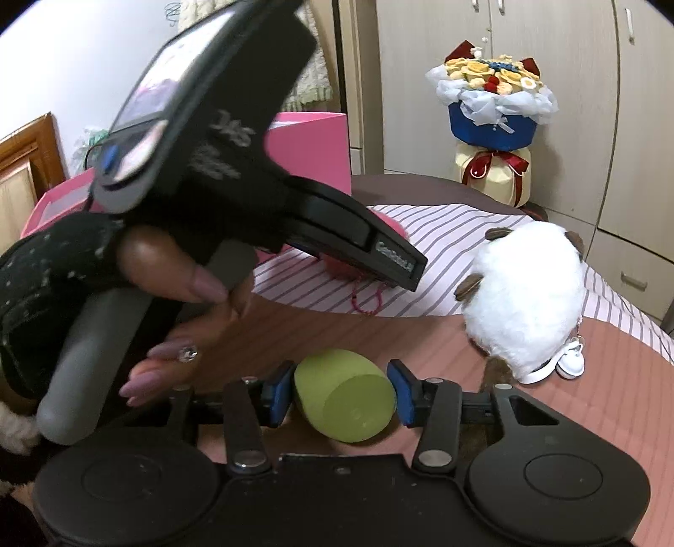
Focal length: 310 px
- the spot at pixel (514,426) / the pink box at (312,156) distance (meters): 0.253
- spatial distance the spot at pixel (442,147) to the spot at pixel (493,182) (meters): 0.304
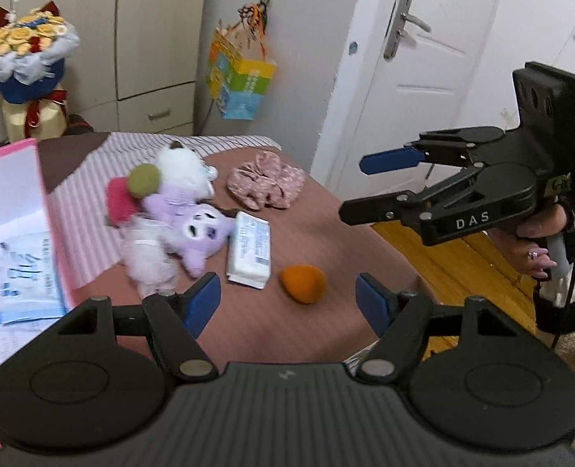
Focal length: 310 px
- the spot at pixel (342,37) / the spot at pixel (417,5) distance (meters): 0.307
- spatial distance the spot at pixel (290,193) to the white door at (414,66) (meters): 0.755
